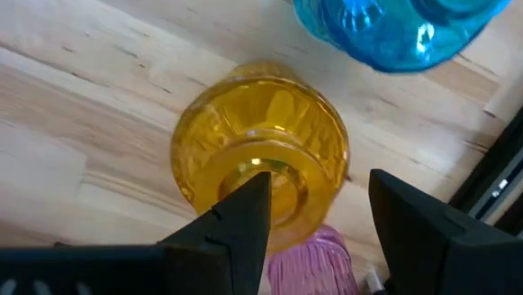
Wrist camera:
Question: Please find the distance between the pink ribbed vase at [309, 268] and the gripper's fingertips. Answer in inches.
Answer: About 4.5 inches

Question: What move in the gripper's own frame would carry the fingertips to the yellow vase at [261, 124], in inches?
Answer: Left: 0.9 inches, up: 0.7 inches, forward: 0.5 inches

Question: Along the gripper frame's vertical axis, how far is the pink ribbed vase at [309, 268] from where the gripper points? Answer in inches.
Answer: Down: 3.9 inches

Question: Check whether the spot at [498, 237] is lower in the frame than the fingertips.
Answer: Yes

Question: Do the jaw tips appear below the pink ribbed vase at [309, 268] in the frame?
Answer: No

